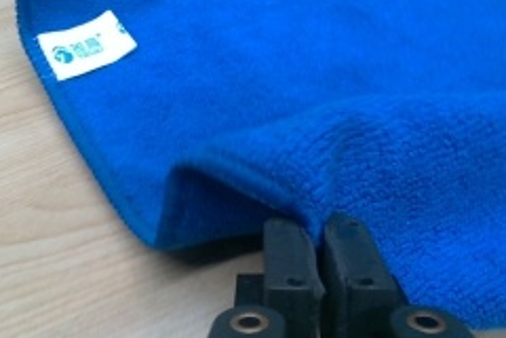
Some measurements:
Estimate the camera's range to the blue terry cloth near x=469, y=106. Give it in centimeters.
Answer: Somewhere near 13.5cm.
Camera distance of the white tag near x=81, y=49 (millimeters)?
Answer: The camera is 180mm from the white tag near x=81, y=49.
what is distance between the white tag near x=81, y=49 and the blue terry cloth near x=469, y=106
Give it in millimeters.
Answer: 145mm or so.
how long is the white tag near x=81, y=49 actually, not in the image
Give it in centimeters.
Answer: Roughly 3.4cm.
